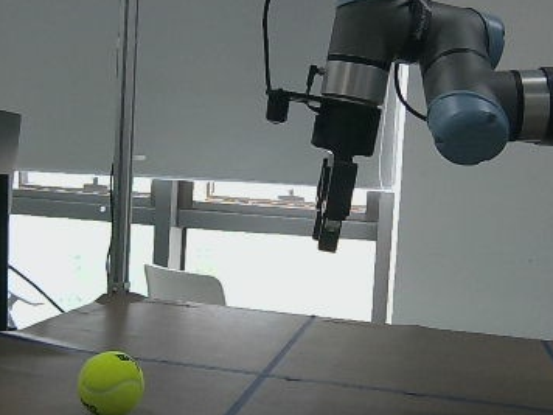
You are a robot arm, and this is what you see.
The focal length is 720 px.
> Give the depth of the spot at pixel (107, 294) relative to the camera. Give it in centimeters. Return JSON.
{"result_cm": 138.5}
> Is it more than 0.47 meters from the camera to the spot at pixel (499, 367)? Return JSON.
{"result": true}
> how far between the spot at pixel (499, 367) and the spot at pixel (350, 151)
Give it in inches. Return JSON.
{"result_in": 17.6}
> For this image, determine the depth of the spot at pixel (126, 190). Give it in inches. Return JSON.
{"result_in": 54.8}
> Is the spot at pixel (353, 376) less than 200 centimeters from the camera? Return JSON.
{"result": true}
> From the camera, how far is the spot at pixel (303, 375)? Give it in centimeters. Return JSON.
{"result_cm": 94.8}
